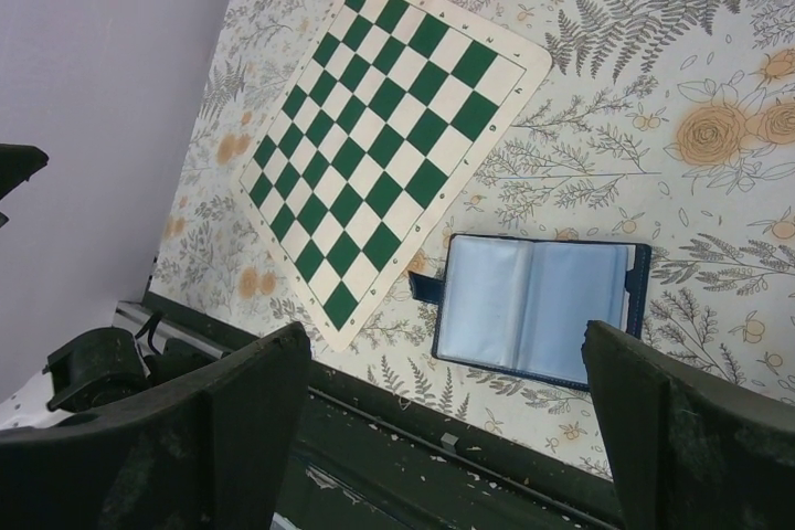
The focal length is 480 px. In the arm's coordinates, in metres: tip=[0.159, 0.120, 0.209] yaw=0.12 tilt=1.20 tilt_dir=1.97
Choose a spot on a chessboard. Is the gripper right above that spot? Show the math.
Chessboard: pixel (414, 83)
Spot straight below the gripper: (631, 356)
Error right in the image ≈ -0.184 m
Error up in the image ≈ 0.273 m
Image right, in the arm's axes = (cos(yaw), sin(yaw)) = (cos(0.12), sin(0.12)) = (0.993, 0.120)
Image up, in the arm's axes = (-sin(yaw), cos(yaw)) = (-0.120, 0.993)
Move = error right × image right + error up × image up = -0.184 × (0.993, 0.120) + 0.273 × (-0.120, 0.993) = (-0.215, 0.249) m
Goal = tip + move = (0.159, 0.120) + (-0.215, 0.249) = (-0.056, 0.369) m
Distance to move = √((-0.215)² + 0.249²) = 0.329 m
Lined up (within 0.02 m)? 0.329 ≥ 0.02, so no
